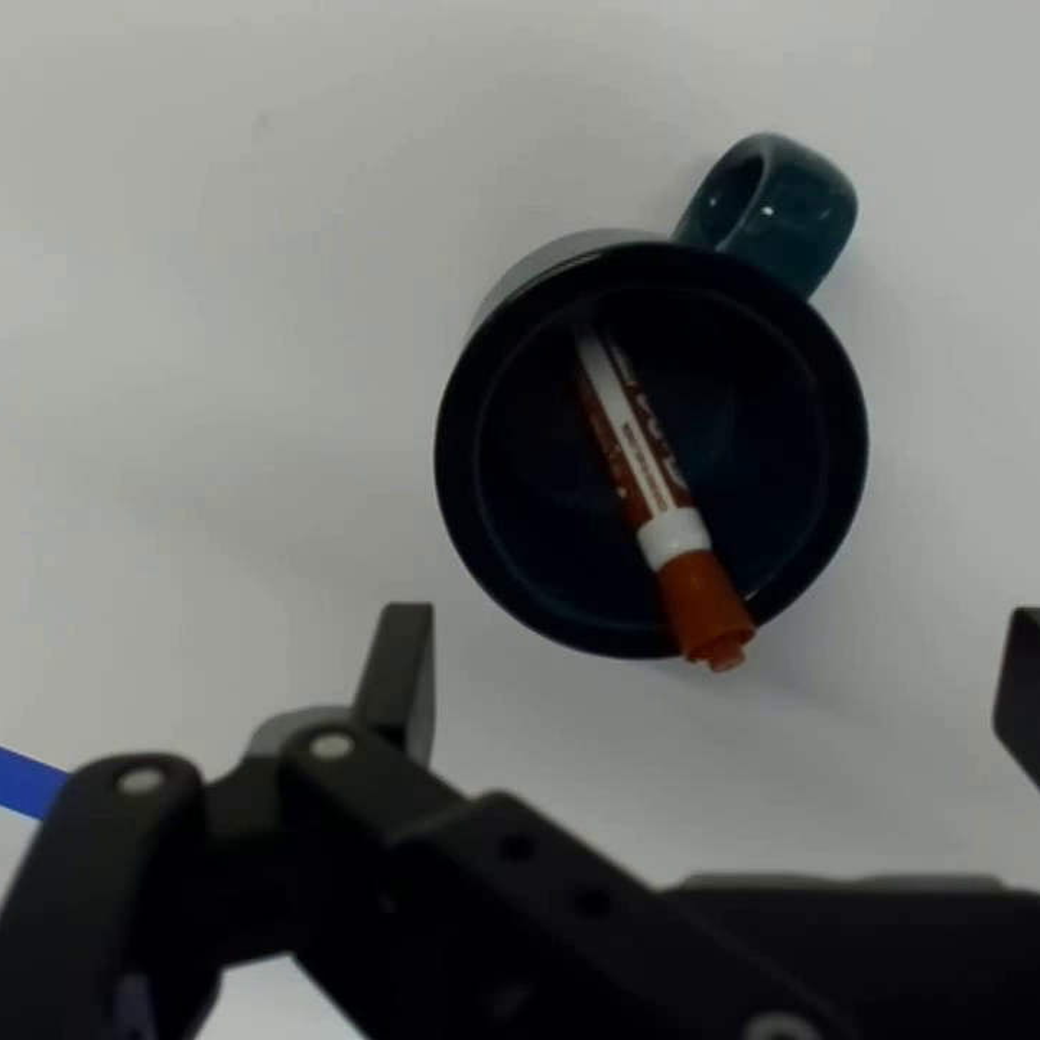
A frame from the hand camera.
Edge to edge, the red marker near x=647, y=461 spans 1.7 centimetres.
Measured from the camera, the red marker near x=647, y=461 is 26.9 centimetres away.
